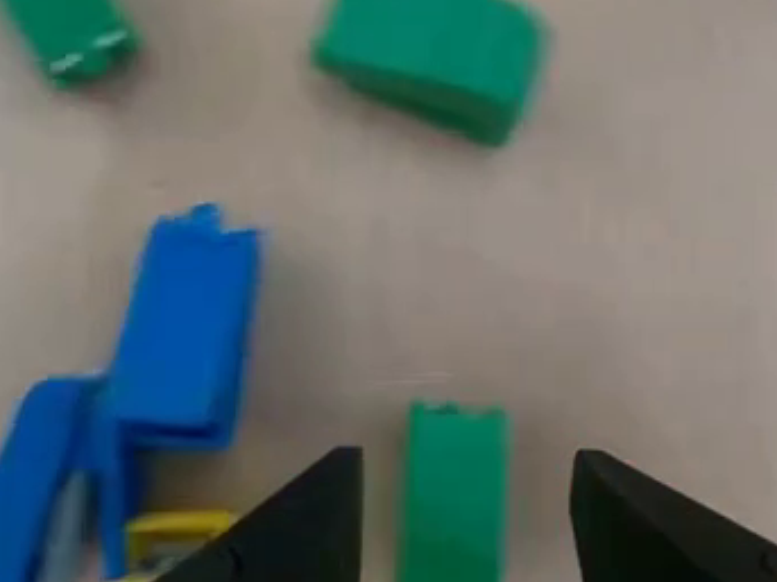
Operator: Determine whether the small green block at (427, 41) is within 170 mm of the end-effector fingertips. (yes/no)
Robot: Yes.
